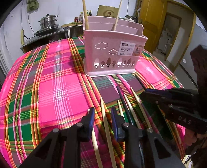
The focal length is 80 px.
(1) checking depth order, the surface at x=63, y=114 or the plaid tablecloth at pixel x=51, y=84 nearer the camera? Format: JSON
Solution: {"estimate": "surface at x=63, y=114"}
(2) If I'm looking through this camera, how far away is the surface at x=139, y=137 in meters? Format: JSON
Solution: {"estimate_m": 0.064}
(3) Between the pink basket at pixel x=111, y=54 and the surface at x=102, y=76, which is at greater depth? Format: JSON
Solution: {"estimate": "surface at x=102, y=76"}
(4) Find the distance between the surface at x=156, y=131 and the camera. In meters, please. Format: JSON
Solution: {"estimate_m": 0.117}
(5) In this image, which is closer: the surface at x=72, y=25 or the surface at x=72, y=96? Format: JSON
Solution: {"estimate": "surface at x=72, y=96"}
